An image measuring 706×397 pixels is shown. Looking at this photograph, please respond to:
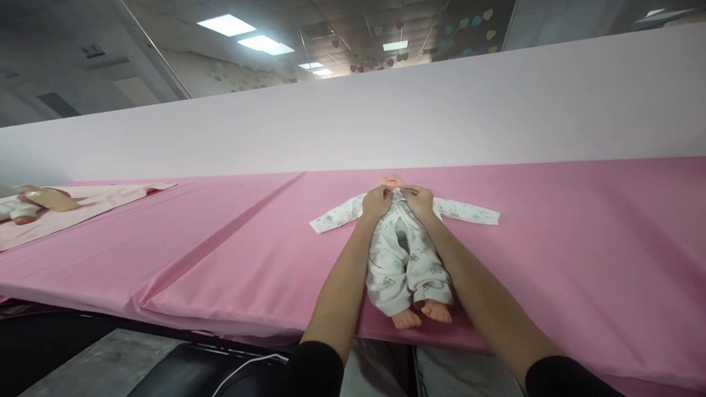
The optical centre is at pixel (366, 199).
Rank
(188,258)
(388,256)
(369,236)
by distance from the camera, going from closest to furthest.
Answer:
(388,256)
(369,236)
(188,258)

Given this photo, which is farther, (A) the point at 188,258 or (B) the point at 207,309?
(A) the point at 188,258

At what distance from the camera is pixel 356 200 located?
48.5cm

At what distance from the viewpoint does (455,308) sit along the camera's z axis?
0.253m

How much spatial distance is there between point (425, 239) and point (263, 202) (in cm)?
59.8

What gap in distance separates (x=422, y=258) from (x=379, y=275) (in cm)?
8.2

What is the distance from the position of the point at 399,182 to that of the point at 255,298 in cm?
47.2

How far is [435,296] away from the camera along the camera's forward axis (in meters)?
0.251

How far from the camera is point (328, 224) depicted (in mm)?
472

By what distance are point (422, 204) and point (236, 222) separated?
560 millimetres

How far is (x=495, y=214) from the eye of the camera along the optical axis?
458 millimetres

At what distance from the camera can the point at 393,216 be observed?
38.7 centimetres

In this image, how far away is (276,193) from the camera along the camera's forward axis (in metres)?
0.693

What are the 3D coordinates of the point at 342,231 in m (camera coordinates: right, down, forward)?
(-0.066, 0.116, 0.472)

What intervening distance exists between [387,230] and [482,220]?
10.67 inches

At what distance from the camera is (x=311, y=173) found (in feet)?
3.028

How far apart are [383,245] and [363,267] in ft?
0.201

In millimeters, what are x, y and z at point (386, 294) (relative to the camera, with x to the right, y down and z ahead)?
(31, 193, 266)

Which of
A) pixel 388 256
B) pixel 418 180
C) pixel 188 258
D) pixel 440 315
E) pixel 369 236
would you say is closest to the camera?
pixel 440 315

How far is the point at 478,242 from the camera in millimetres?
413

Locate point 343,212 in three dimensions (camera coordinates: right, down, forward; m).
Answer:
(-0.066, 0.050, 0.486)

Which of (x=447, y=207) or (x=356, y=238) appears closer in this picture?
(x=356, y=238)

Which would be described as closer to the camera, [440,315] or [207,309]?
[440,315]
